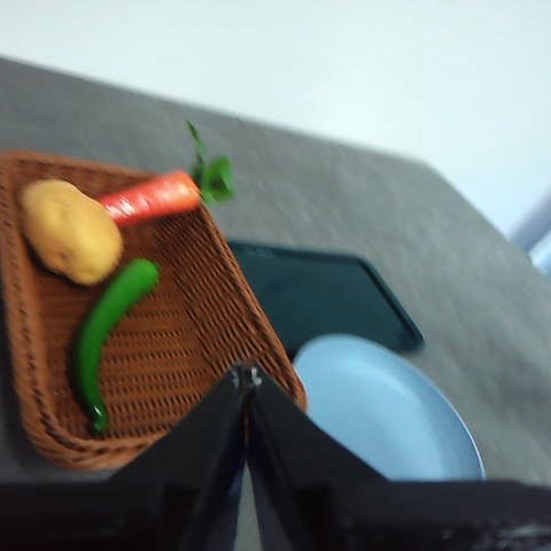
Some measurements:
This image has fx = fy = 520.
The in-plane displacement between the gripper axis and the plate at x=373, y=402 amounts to 0.124 metres right and 0.221 metres down.
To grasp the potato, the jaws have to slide left.
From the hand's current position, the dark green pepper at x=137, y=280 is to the left.
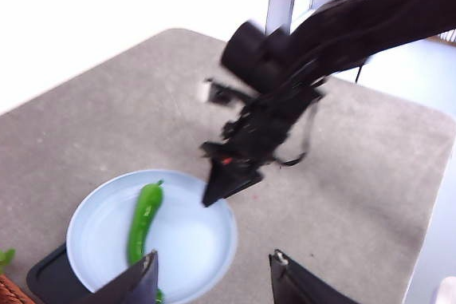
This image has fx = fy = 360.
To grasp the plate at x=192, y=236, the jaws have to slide left.
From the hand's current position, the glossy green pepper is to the left.
